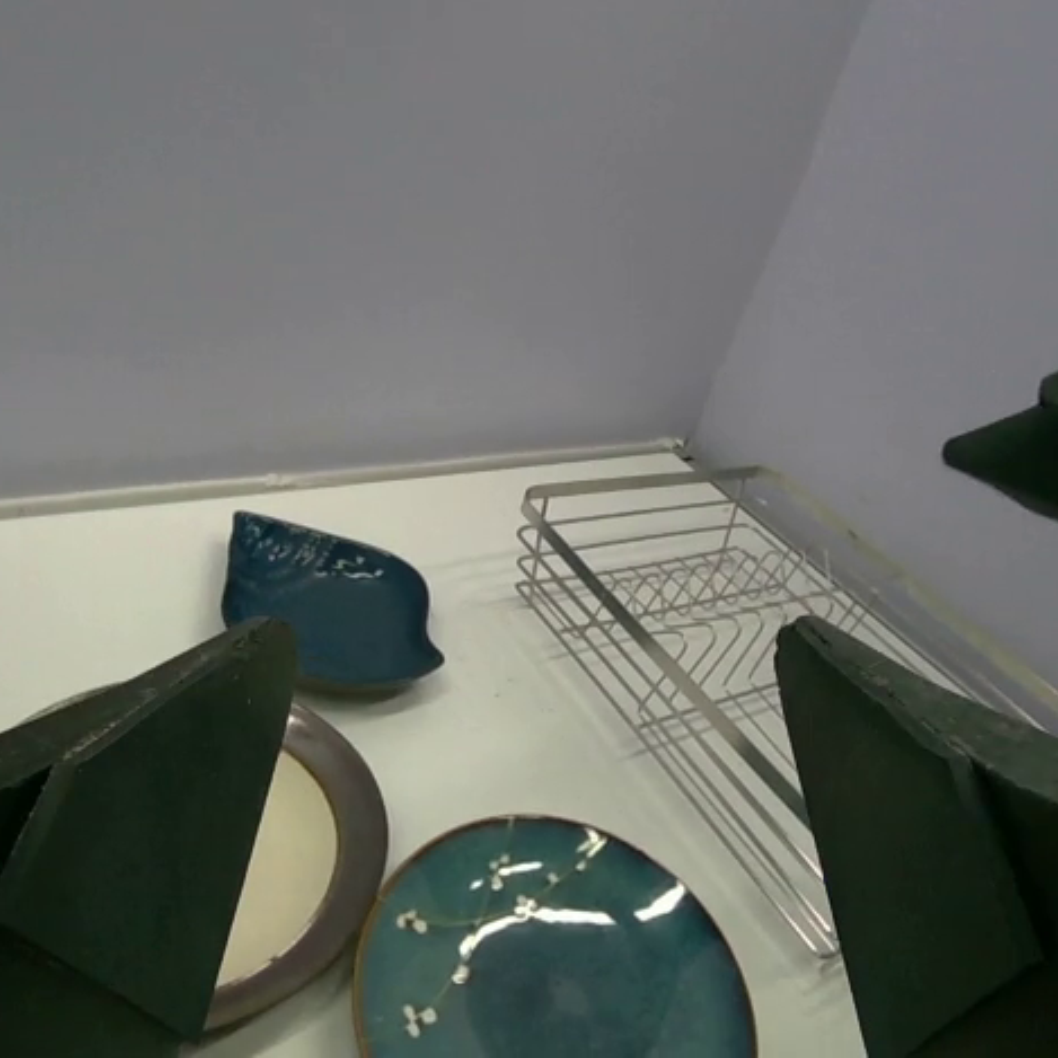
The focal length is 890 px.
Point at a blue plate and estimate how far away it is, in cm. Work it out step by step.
Position in the image: (529, 935)
Endpoints: (362, 937), (720, 937)
Size in the image = 720 - 362 = 358 px
Actual size ≈ 20.2 cm
Depth = focal length · actual size / size in the image = 890 · 20.2 / 358 = 50.2 cm
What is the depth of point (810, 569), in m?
0.96
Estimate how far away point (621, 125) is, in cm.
81.4
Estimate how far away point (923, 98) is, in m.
0.86
